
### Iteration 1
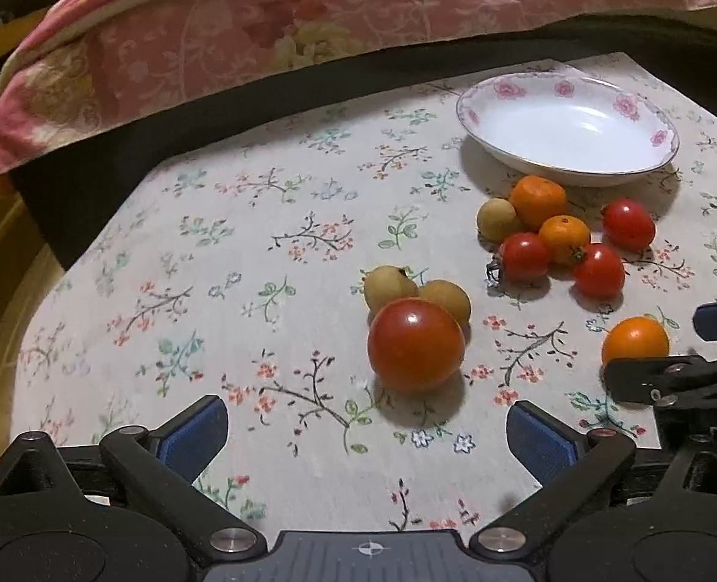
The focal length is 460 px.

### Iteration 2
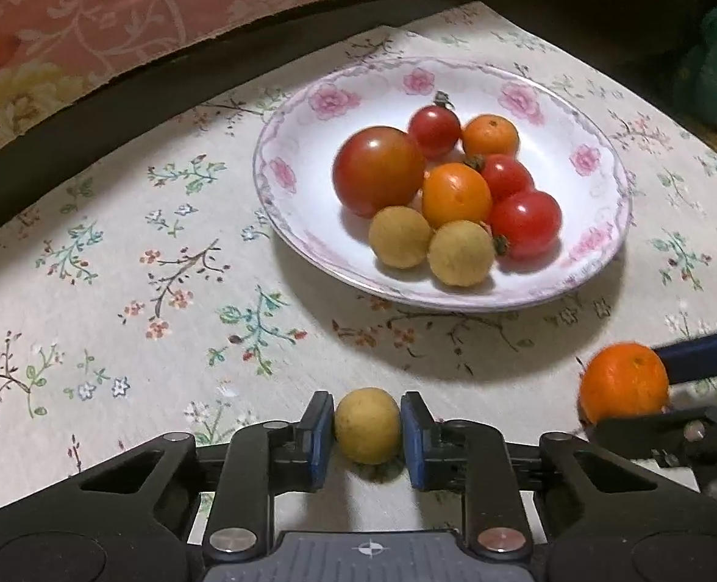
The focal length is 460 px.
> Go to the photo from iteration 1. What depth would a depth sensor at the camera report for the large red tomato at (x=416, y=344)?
181 mm
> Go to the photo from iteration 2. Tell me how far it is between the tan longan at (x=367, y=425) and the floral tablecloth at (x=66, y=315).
153 mm
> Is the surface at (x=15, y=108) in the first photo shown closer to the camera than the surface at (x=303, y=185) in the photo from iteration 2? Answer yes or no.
no
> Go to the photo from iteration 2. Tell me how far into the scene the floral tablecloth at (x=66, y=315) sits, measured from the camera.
183 mm
